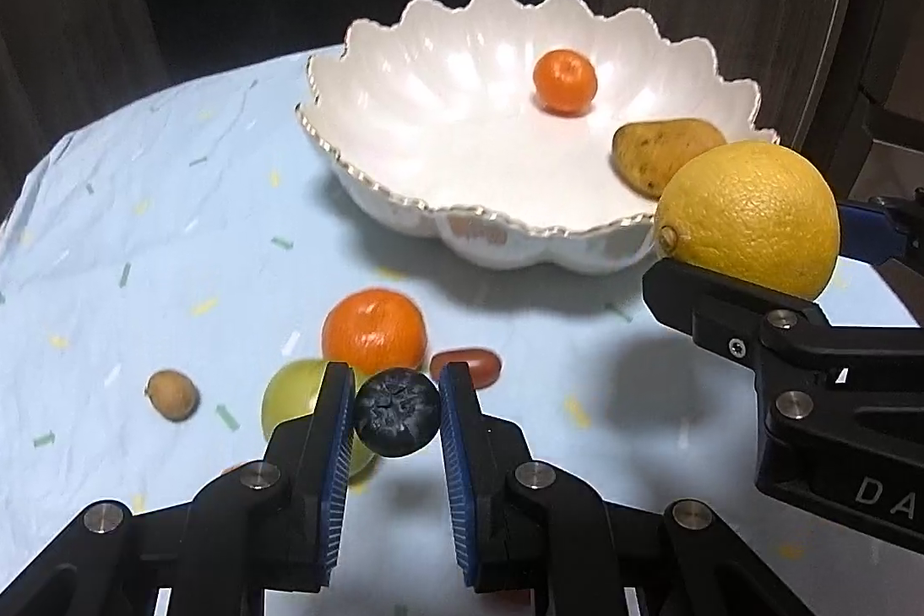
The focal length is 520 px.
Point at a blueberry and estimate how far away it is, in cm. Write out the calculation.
Pixel: (399, 401)
Endpoints: (397, 367), (397, 456)
Size in pixels = 456 − 367 = 89 px
Real size ≈ 2.1 cm
Depth = focal length × real size / size in pixels = 520 × 2.1 / 89 = 12.3 cm
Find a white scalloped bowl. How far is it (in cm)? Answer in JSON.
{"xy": [437, 138], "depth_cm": 34.9}
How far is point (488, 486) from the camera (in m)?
0.08
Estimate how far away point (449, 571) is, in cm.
16.3
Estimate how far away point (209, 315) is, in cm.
25.9
